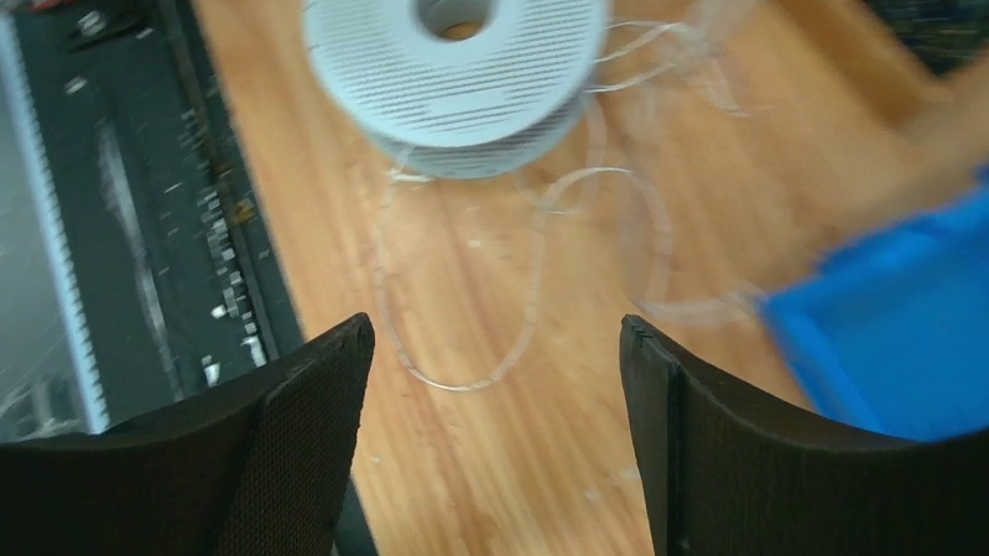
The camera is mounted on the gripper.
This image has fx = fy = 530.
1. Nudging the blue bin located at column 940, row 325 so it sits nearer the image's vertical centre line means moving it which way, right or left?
Left
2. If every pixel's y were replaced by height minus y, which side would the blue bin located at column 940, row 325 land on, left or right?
Right
